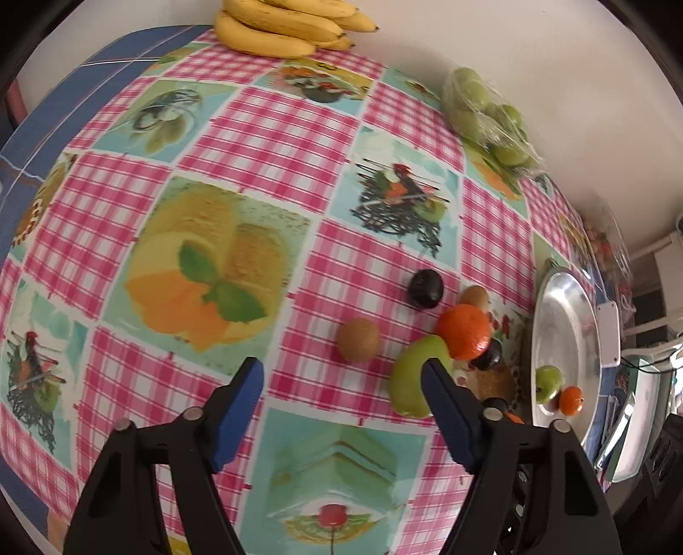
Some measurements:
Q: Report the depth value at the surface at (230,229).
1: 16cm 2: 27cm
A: 1: 16cm
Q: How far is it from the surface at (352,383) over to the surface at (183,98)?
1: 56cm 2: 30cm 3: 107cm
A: 2: 30cm
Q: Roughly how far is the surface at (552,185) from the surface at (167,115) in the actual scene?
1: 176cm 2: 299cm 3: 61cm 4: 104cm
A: 3: 61cm
